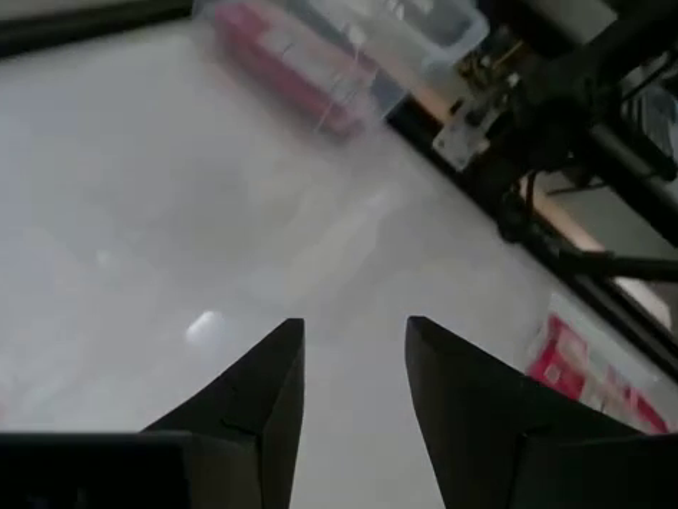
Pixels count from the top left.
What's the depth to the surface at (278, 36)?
17.2 inches.
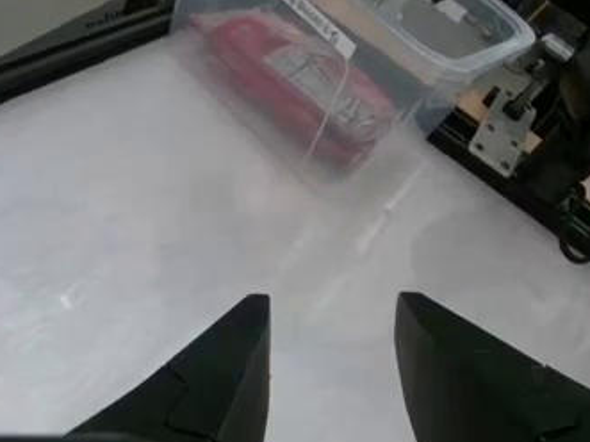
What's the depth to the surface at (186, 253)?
14.2 inches.
